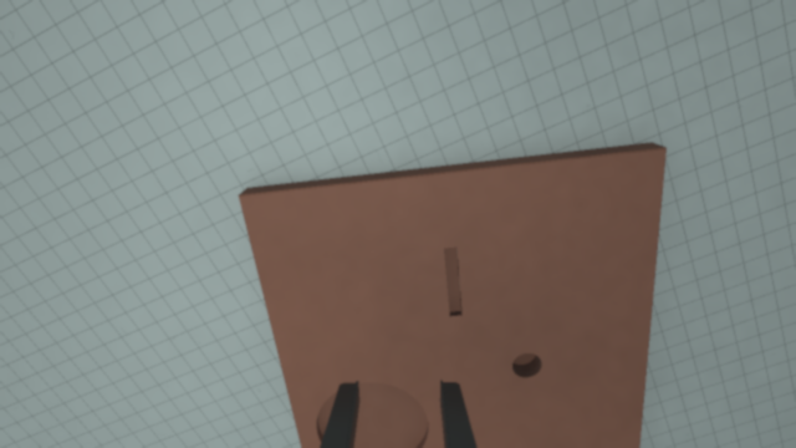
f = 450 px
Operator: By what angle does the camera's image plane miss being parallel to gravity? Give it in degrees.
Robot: 70
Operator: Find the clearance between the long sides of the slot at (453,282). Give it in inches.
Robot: 0.2
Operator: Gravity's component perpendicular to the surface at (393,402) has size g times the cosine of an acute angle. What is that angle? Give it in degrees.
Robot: 0
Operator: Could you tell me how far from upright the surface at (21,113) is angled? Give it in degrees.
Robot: 90
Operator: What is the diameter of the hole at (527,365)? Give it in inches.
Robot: 0.5
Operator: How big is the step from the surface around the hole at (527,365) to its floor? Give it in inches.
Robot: 0.3
